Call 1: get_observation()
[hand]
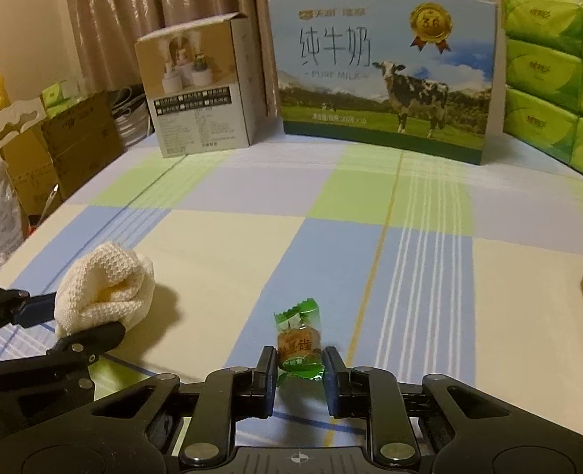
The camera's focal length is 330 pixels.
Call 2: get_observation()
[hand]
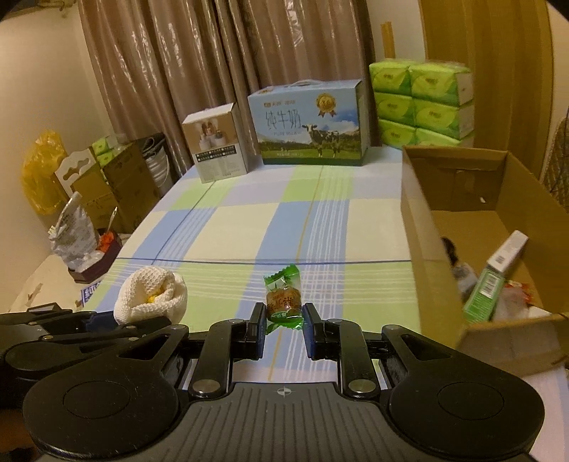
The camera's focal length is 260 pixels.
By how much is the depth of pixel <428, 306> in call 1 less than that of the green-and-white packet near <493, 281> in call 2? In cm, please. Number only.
3.5

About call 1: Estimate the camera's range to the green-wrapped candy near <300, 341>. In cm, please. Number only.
14.1

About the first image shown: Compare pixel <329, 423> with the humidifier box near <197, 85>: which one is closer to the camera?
pixel <329, 423>

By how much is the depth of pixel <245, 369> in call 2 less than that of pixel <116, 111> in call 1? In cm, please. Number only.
86.4

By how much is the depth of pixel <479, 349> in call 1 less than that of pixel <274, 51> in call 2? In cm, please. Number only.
103.1

